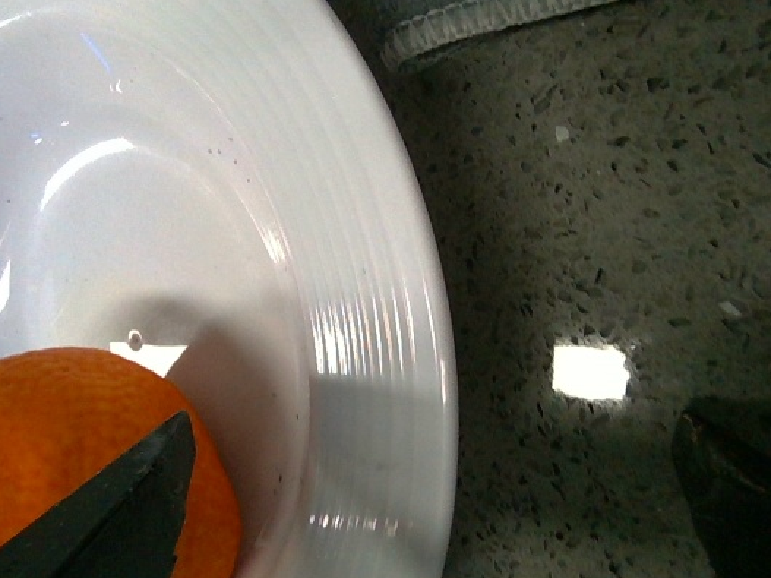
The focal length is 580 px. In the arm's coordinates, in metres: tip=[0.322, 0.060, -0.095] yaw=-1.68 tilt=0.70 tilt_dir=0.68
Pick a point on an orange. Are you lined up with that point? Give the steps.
Orange: at (24, 482)
Going straight down, the gripper lands at: (419, 427)
Offset right in the picture: about -0.059 m
Offset up in the picture: about -0.012 m
Picture right, in the arm's axes = (cos(yaw), sin(yaw)) = (cos(-1.68), sin(-1.68)) = (-0.109, -0.994)
Picture up, in the arm's axes = (-sin(yaw), cos(yaw)) = (0.994, -0.109)
Move = offset right * picture right + offset up * picture up = -0.059 * (-0.109, -0.994) + (-0.012) * (0.994, -0.109) = (-0.005, 0.060) m
Target = tip + move = (0.322, 0.060) + (-0.005, 0.060) = (0.317, 0.120) m
Length of the move = sqrt((-0.005)^2 + 0.060^2) = 0.060 m
Lined up (within 0.02 m)? 0.060 >= 0.02, so no
